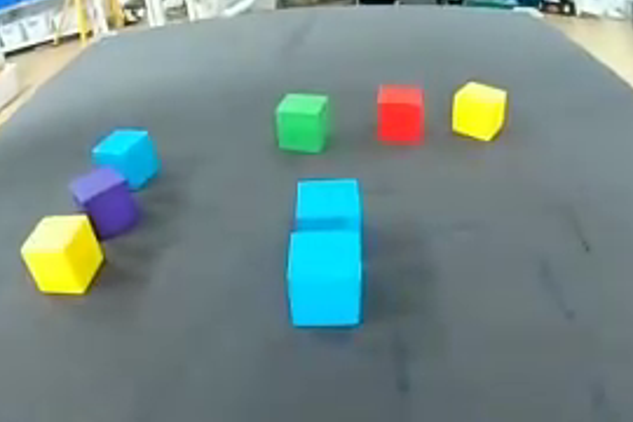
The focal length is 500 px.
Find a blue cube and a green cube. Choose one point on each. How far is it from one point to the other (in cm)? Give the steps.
Blue cube: at (322, 256), depth ≈ 20.6 cm
Green cube: at (301, 113), depth ≈ 31.5 cm
Offset across the image ≈ 9.8 cm
Depth offset = 31.5 - 20.6 = 10.9 cm
Straight-line distance = √(offset across the image² + depth offset²) = √(9.8² + 10.9²) = 14.7 cm
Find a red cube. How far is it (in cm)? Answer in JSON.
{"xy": [399, 104], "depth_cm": 31.7}
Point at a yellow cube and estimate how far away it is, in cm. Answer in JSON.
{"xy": [62, 254], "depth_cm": 22.6}
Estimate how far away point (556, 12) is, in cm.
346.4
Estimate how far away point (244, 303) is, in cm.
23.2
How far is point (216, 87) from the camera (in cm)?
43.9
